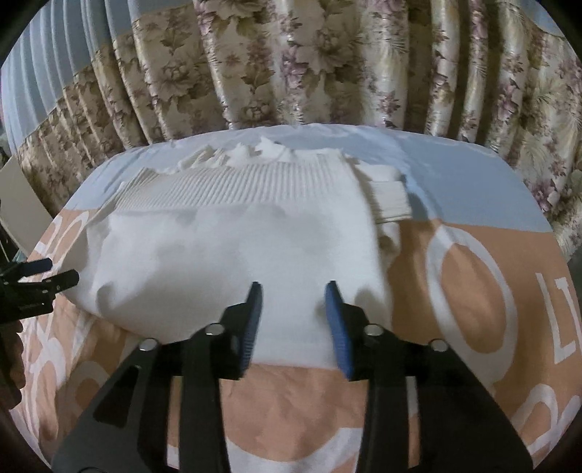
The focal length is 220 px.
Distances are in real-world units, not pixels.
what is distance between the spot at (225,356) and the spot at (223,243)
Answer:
approx. 14.5 cm
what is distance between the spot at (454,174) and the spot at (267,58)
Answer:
approx. 55.5 cm
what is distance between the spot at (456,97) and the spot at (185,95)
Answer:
approx. 75.8 cm
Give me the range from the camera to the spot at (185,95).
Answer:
approx. 55.1 cm
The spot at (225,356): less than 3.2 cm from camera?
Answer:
no
